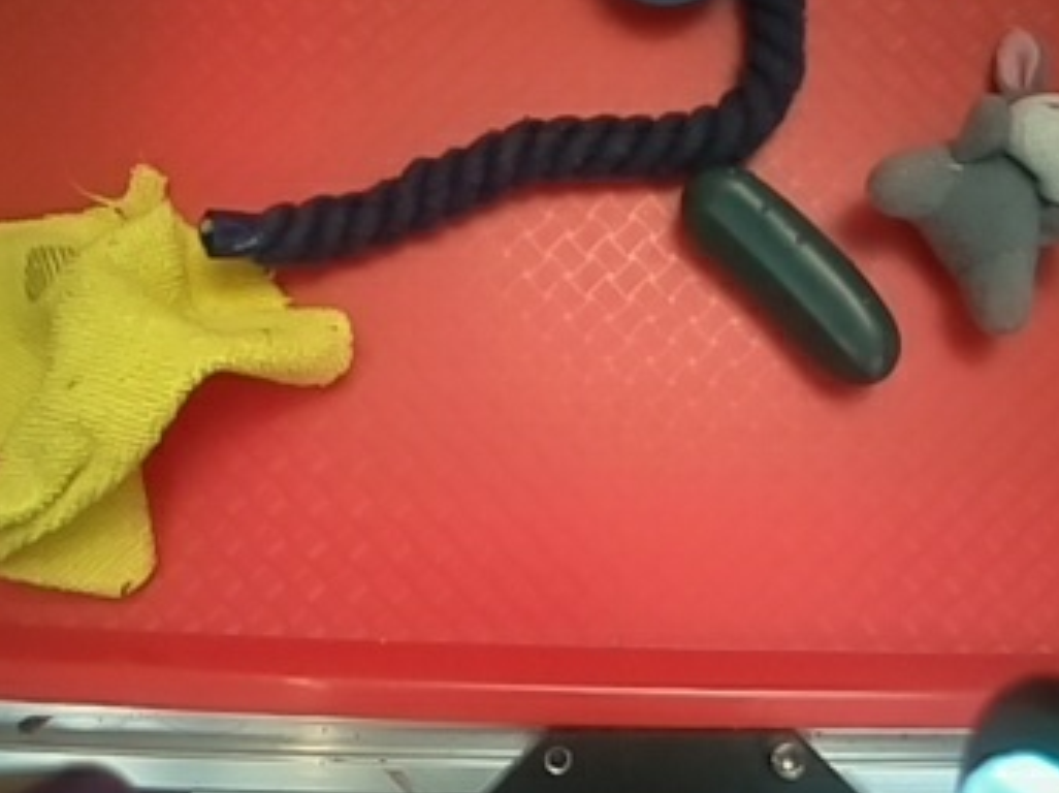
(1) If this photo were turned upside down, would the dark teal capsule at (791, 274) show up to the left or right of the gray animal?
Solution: right
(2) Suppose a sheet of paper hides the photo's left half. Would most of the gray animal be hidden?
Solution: no
